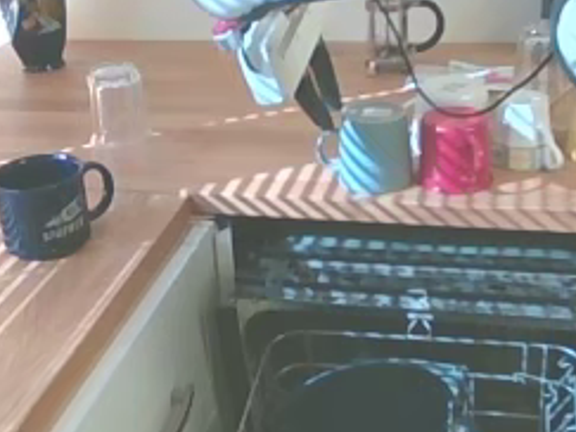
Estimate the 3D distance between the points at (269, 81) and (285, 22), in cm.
7.3
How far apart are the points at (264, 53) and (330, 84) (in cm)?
16.1
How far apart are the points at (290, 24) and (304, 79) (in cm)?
6.5
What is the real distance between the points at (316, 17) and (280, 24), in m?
0.085
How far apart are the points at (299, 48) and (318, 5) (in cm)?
7.6
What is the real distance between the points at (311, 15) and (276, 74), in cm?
11.7
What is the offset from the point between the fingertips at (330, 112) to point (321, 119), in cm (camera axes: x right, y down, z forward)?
-1.3, 0.9, -1.8
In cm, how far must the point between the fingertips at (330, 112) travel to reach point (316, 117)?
2.7
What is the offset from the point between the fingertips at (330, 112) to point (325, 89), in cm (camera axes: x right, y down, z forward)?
-0.6, -2.7, -0.8
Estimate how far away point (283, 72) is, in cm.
98.6
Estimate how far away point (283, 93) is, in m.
0.982
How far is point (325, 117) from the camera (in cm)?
108.8
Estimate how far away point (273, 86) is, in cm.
97.4
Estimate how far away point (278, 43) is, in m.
0.988
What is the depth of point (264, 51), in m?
0.958
